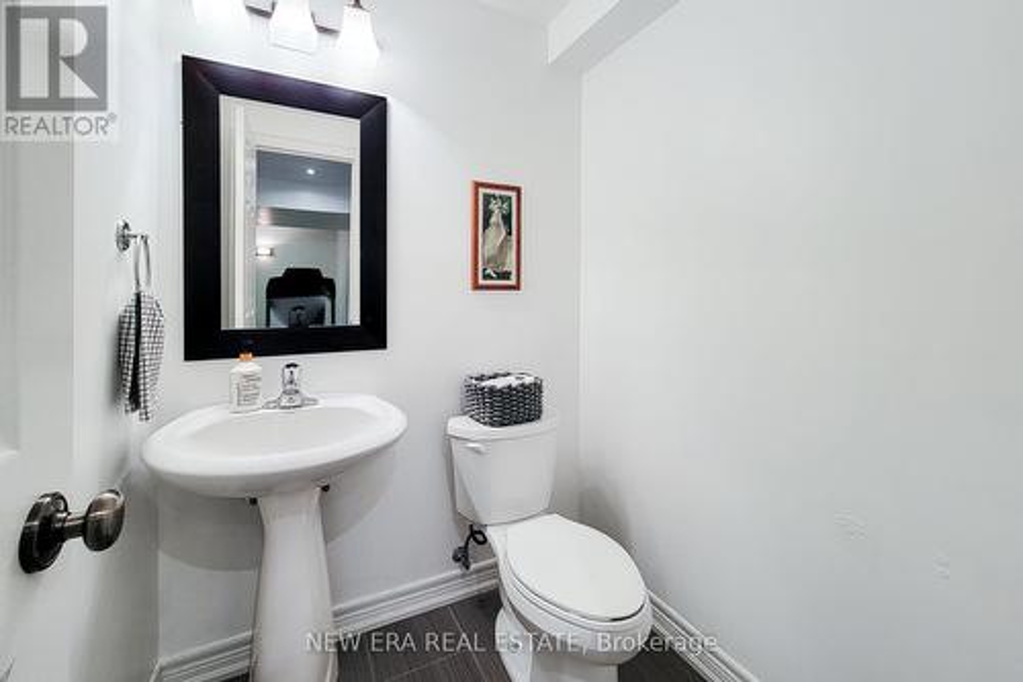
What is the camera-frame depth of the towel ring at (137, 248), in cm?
99.4
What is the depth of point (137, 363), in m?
0.997
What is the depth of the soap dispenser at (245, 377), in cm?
128.5
